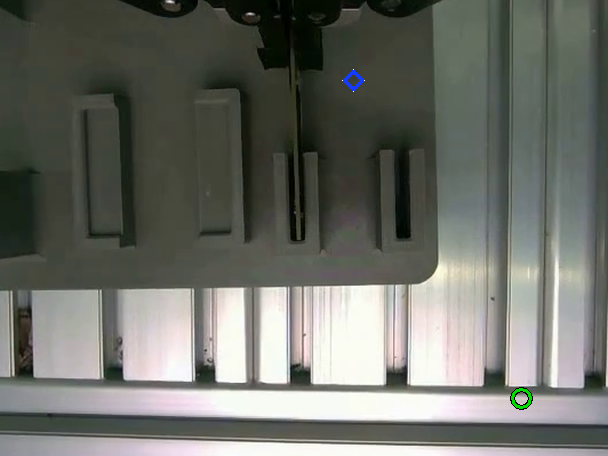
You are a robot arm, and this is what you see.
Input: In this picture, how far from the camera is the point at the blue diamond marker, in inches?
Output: 6.8 inches.
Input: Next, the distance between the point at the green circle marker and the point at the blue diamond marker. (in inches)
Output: 5.7 inches.
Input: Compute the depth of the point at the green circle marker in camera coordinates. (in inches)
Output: 7.1 inches.
